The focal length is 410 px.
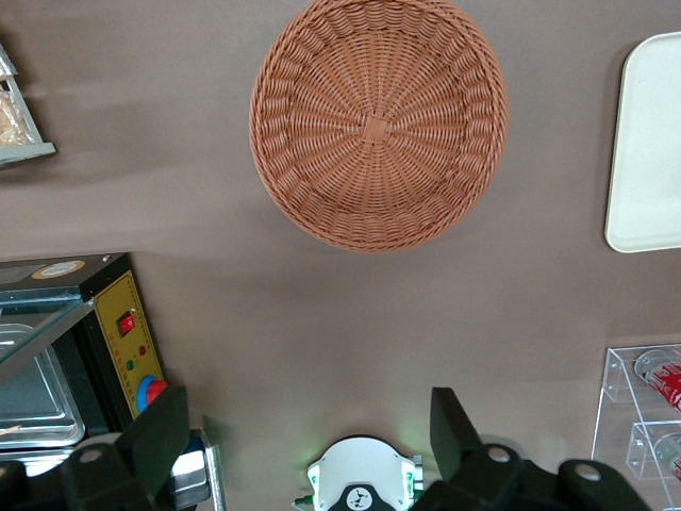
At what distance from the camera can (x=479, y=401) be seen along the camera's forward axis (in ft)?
2.202

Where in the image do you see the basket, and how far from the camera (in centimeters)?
[378, 124], 50.6 centimeters

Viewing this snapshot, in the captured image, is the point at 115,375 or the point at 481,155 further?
the point at 115,375

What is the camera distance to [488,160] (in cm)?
47.5

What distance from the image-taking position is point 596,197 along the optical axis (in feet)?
1.782

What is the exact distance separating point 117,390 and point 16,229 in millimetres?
273

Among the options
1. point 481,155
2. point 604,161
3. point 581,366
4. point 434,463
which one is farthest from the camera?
point 434,463

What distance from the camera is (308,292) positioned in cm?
60.8

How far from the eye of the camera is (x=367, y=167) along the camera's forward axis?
52.7 cm

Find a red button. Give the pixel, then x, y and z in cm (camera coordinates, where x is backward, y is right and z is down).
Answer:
(128, 323), at (-58.1, -30.5, 8.8)

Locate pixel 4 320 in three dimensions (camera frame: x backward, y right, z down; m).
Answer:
(-0.497, -0.410, 0.072)

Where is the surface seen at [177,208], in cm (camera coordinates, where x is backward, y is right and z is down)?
(-56.7, -22.9, -7.3)

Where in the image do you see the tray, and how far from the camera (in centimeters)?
(650, 148), 51.7 centimeters

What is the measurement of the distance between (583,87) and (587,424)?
0.528 metres

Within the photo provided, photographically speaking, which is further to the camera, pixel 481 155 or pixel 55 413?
pixel 55 413

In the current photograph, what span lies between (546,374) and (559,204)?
274mm

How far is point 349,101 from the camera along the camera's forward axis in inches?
19.67

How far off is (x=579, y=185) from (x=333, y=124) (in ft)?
1.084

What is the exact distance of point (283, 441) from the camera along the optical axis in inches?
28.15

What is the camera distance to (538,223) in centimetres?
55.8
